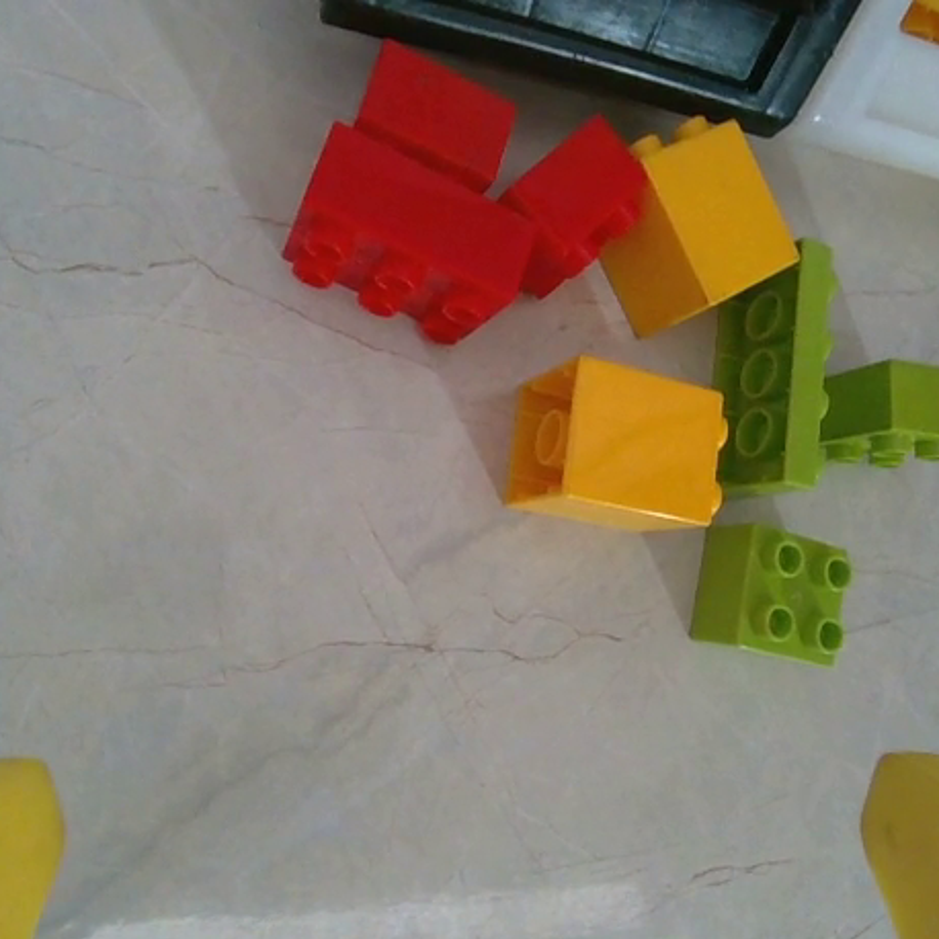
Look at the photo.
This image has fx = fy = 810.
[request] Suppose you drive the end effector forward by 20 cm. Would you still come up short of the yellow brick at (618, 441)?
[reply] no
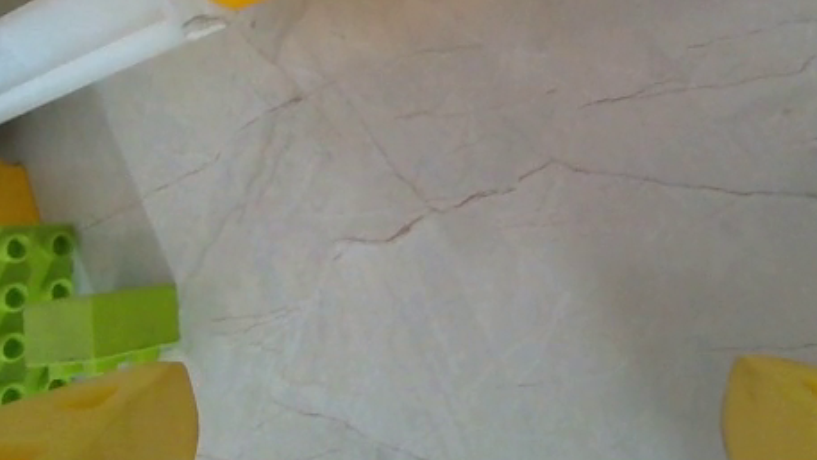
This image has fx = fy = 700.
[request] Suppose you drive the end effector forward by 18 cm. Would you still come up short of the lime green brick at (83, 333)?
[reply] no
